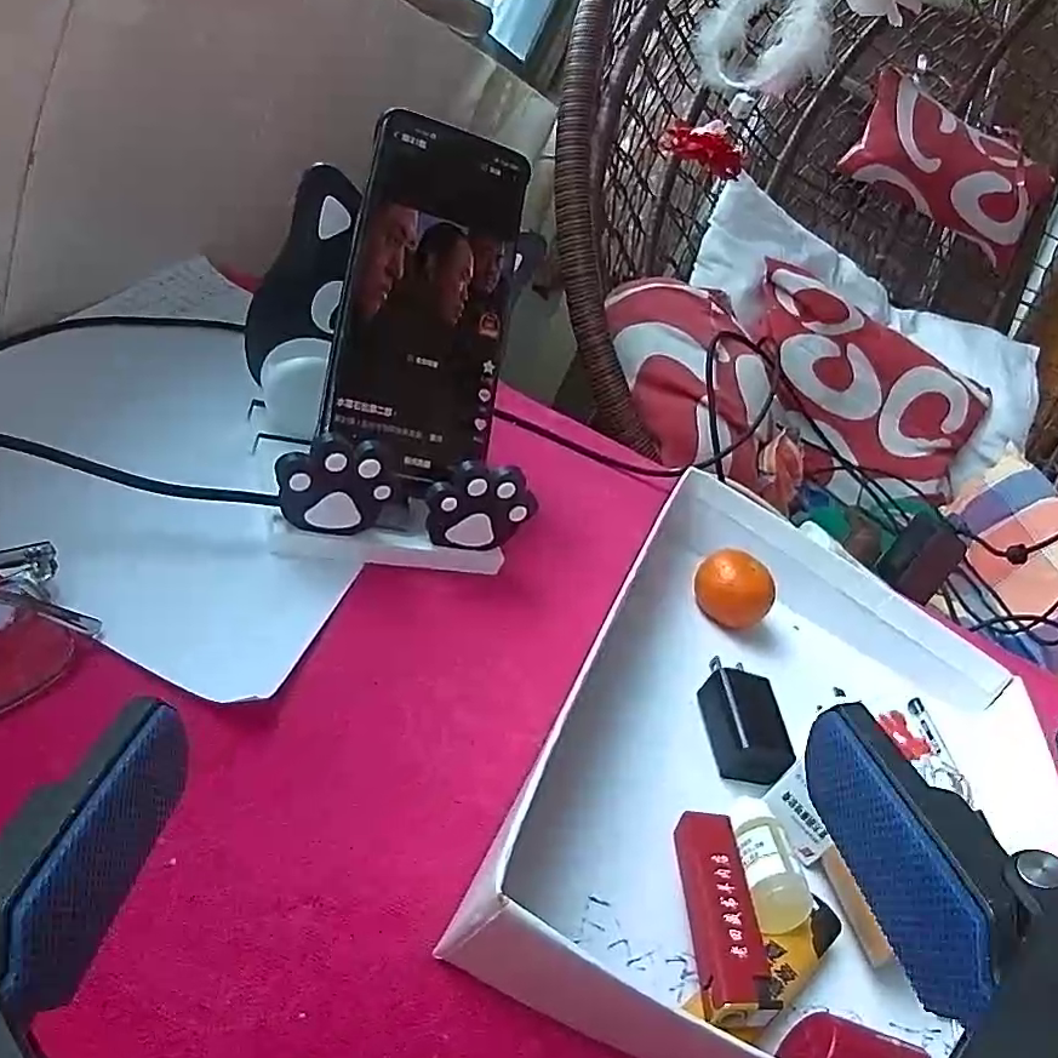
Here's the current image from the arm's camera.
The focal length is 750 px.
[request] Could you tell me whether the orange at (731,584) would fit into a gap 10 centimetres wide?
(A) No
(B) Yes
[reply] B
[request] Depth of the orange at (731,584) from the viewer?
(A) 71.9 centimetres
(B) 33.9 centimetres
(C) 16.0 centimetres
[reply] B
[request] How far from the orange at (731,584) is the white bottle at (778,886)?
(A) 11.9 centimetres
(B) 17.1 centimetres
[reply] B
